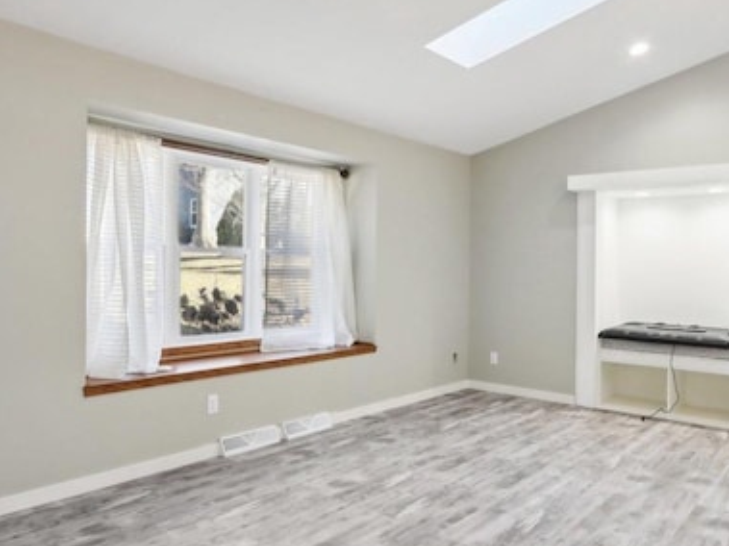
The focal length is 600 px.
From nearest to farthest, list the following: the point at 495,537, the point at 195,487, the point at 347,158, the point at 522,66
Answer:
1. the point at 495,537
2. the point at 195,487
3. the point at 522,66
4. the point at 347,158

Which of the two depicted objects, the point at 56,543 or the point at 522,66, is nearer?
the point at 56,543

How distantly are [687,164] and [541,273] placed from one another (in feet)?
5.29

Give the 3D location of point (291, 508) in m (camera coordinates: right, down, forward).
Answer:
(-0.36, 1.21, 3.19)

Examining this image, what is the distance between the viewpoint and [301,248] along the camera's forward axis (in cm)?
505

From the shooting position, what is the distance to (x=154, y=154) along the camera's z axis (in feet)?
13.1

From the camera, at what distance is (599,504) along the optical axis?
311 centimetres

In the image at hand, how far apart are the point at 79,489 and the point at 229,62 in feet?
8.41

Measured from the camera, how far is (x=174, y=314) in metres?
4.38

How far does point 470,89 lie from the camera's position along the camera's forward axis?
4505 millimetres

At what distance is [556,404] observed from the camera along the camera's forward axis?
17.5 ft

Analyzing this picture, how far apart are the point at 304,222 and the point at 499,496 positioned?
2728mm

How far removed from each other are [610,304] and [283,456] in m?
3.29

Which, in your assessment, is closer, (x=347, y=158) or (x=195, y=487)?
(x=195, y=487)

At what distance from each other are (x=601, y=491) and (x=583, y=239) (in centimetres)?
253

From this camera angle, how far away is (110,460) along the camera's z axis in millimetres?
3595

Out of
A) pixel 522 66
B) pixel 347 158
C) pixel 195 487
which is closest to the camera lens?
pixel 195 487

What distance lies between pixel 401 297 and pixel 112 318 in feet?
8.04

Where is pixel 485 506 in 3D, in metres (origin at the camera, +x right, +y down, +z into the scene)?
(0.65, 1.23, 3.14)

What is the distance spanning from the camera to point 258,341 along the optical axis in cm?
486

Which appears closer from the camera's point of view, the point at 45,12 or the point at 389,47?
the point at 45,12

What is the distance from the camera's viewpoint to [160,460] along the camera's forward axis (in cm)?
382

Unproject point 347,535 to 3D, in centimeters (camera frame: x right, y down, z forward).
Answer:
(-7, 122, 286)
